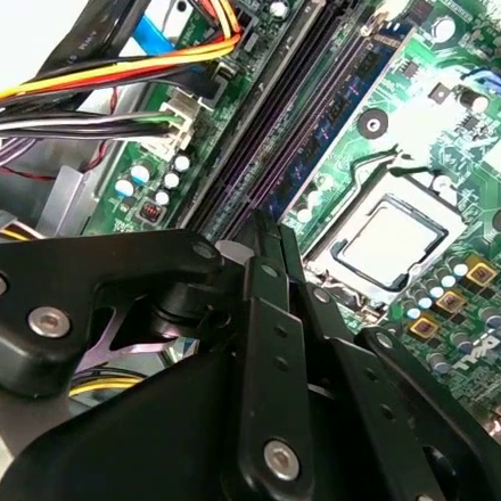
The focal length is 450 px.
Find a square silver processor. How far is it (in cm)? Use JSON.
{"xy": [396, 227], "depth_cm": 19.5}
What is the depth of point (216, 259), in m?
0.119
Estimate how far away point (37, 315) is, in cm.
7.4
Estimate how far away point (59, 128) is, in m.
0.135
